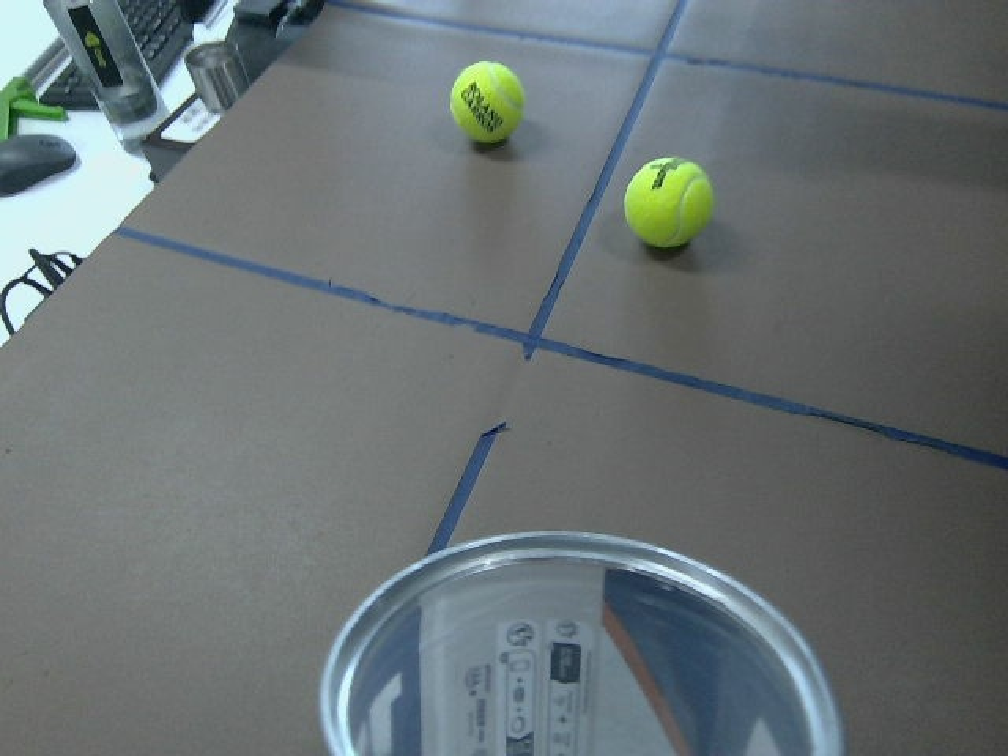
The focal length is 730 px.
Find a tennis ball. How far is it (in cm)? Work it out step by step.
Pixel: (670, 196)
Endpoints: (636, 233), (701, 168)
Apparent size = sqrt((701 - 636)**2 + (233 - 168)**2) = 92 px
Physical size ~ 6.8 cm
Distance = focal length * physical size / apparent size = 730 * 6.8 / 92 = 54.0 cm
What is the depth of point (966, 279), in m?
0.561
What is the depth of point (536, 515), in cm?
46.5
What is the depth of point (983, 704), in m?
0.383
